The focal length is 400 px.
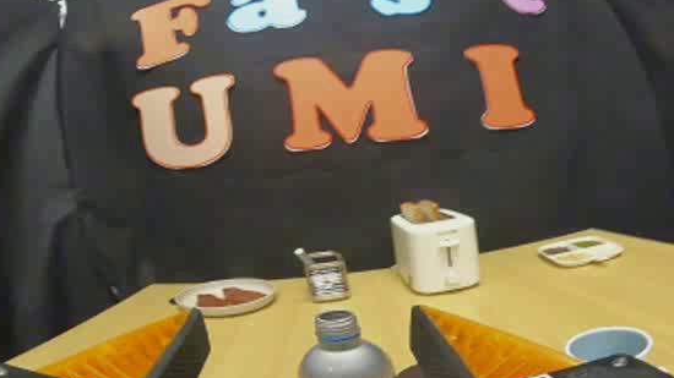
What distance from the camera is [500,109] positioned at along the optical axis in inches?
36.16

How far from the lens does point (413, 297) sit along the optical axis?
685mm

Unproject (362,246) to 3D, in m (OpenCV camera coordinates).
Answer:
(0.061, 0.155, 0.934)

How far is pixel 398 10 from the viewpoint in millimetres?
912

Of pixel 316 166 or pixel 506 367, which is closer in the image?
pixel 506 367

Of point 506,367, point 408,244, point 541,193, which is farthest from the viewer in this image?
point 541,193

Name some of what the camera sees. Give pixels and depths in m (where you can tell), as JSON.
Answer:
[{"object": "cup", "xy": [609, 344]}, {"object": "toaster", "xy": [434, 252], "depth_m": 0.661}, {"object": "plate", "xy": [226, 297]}]

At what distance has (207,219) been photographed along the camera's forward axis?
0.931 m

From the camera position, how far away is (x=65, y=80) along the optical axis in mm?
908

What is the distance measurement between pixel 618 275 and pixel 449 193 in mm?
459

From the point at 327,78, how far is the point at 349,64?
0.068 metres

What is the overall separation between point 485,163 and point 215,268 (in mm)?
720

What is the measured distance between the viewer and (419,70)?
917mm

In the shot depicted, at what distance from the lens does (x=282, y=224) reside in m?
0.933

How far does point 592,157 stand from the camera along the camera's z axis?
895 millimetres

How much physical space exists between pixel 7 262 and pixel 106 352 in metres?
0.975

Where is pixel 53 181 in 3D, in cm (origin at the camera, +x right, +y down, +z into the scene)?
(-77.3, -1.6, 90.4)

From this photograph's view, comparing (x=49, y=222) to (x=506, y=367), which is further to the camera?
(x=49, y=222)
